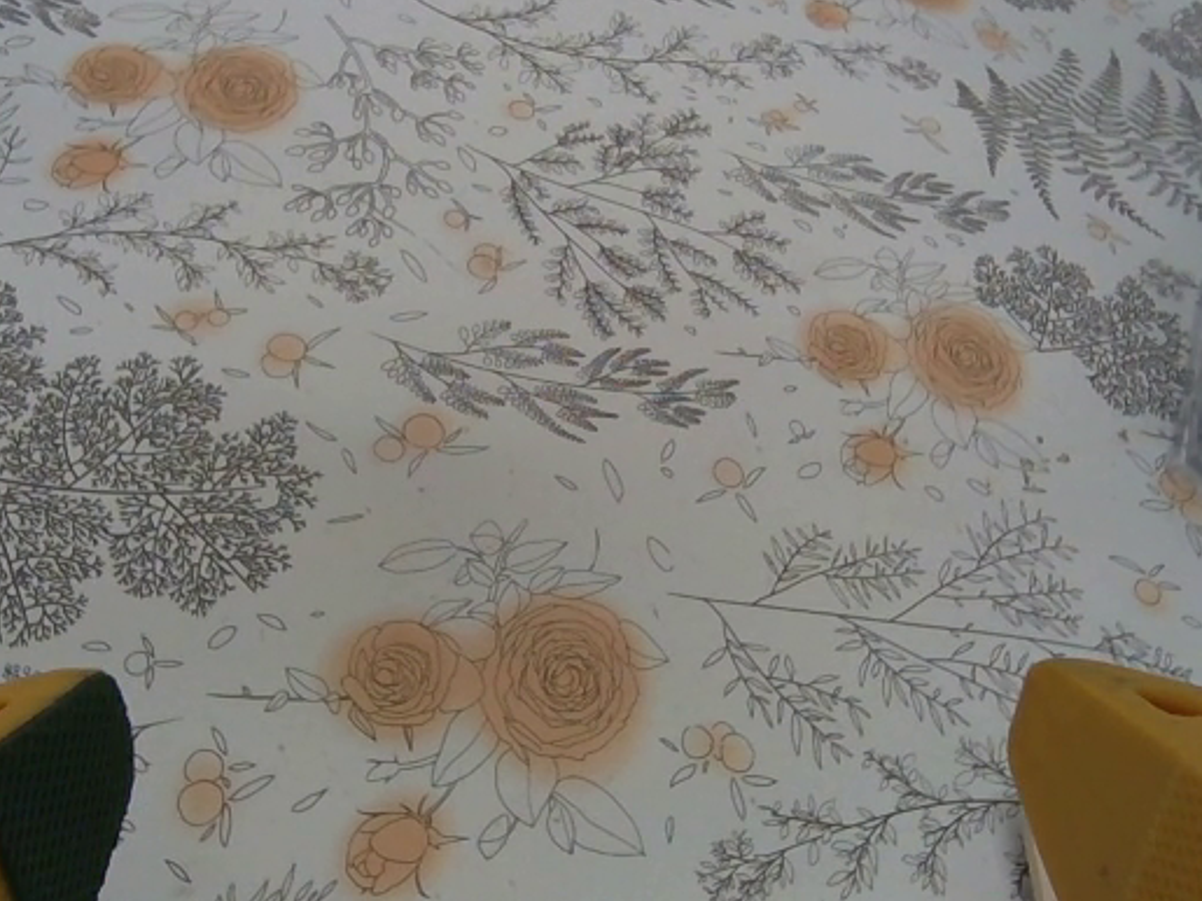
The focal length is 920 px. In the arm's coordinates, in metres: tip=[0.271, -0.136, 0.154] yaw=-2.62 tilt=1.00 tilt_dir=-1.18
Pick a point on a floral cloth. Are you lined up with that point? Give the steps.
Floral cloth: pixel (523, 309)
Spot straight below the gripper: (458, 832)
Gap right in the image ~ 0.014 m
Gap up in the image ~ 0.147 m
Image right, in the arm's axes = (cos(yaw), sin(yaw)) = (cos(-2.62), sin(-2.62)) = (-0.867, -0.498)
Image up, in the arm's axes = (-sin(yaw), cos(yaw)) = (0.498, -0.867)
Move = gap right * image right + gap up * image up = 0.014 * (-0.867, -0.498) + 0.147 * (0.498, -0.867) = (0.061, -0.134) m
New position = tip + move = (0.271, -0.136) + (0.061, -0.134) = (0.332, -0.270) m
Distance to move = sqrt(0.061**2 + (-0.134)**2) = 0.147 m
Lined up (within 0.02 m)? 0.147 >= 0.02, so no
